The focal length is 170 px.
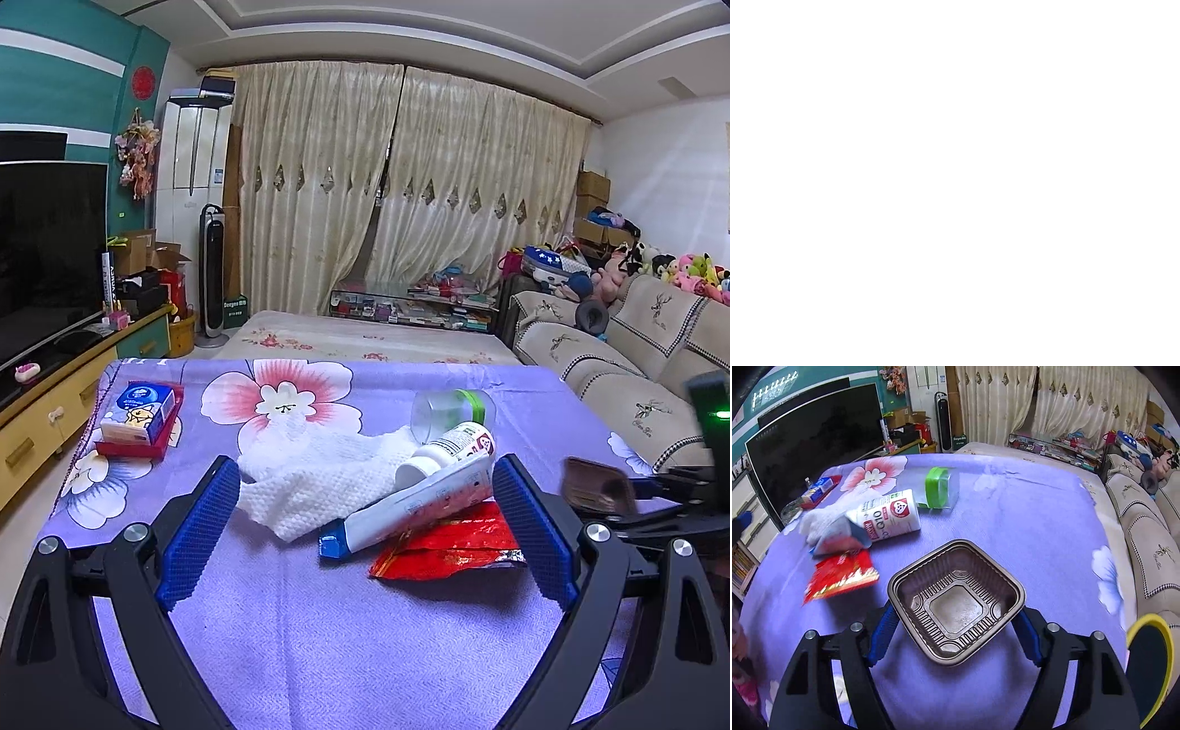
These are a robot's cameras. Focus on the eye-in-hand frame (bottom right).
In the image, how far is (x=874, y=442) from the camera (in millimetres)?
1491

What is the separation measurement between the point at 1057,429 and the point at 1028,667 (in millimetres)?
2758

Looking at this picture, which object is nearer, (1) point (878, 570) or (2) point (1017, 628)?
(2) point (1017, 628)

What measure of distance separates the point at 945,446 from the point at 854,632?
247.1 centimetres

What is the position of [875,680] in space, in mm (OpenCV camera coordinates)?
(-62, 104, 96)

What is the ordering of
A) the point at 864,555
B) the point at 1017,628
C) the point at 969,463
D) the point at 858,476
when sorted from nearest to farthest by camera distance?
the point at 1017,628 < the point at 864,555 < the point at 969,463 < the point at 858,476

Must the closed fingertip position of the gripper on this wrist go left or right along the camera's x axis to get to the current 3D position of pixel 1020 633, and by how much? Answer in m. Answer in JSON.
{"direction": "right", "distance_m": 0.036}

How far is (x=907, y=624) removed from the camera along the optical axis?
3.33 inches

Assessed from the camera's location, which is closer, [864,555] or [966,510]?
[864,555]

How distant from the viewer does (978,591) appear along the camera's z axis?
0.374 ft

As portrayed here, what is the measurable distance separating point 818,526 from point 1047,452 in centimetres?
236.7

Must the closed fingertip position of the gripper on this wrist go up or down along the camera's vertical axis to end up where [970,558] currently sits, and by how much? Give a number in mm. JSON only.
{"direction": "up", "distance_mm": 30}

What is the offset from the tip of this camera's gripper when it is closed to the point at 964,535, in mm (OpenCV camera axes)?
(10, -51, 55)

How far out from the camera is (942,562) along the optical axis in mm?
119

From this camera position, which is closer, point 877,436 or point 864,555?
point 864,555

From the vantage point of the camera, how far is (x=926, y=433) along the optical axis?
1861mm

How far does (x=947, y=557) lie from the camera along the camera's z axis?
0.395 feet

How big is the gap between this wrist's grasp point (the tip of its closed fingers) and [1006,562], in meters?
0.062

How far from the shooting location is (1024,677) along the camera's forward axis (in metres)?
0.093

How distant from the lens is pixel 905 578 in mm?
105

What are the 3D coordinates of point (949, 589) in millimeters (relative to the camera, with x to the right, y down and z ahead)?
(-4, 28, 116)

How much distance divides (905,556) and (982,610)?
3.97 inches

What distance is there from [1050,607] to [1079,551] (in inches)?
3.18

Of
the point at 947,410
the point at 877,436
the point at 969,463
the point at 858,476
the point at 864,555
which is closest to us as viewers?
the point at 864,555

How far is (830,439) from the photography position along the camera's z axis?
1054 millimetres

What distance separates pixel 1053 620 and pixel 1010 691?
68mm

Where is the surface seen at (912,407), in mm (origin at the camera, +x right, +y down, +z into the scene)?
(-575, -1925, 1697)
